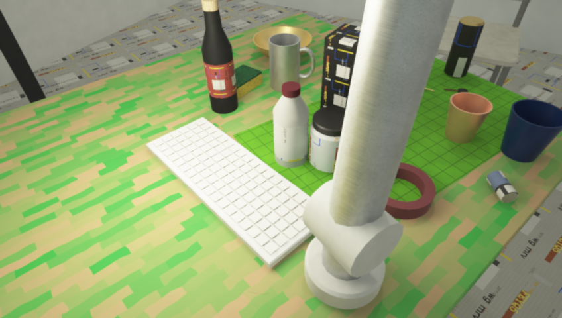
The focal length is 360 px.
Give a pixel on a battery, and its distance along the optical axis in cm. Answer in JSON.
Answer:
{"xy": [502, 187], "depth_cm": 58.4}

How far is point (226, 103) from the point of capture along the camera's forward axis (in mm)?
772

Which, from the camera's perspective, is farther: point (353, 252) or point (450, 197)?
point (450, 197)

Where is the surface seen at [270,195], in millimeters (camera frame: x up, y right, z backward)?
(-59, -17, -590)

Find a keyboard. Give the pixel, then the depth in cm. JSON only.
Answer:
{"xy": [236, 188], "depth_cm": 60.0}

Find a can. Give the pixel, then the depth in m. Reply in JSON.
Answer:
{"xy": [464, 46], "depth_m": 0.831}

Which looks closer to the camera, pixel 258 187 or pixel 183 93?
pixel 258 187

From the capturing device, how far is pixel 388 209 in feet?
1.845

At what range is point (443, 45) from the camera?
1610mm

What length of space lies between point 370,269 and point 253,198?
0.227 meters

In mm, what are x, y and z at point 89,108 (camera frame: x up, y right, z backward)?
(114, -428, -814)

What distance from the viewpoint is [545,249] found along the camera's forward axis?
1354 millimetres

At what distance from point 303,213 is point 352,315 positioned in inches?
5.78

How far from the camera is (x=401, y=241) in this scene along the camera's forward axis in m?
0.536

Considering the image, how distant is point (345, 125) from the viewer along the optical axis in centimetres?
33.3

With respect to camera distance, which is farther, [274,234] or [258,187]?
[258,187]

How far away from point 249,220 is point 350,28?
0.368 m

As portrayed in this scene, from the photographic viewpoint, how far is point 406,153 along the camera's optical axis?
0.682 meters

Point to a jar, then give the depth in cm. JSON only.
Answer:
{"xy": [326, 137], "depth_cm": 59.4}

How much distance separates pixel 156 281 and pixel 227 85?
41.1cm

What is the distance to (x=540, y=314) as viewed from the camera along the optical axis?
1.173 meters
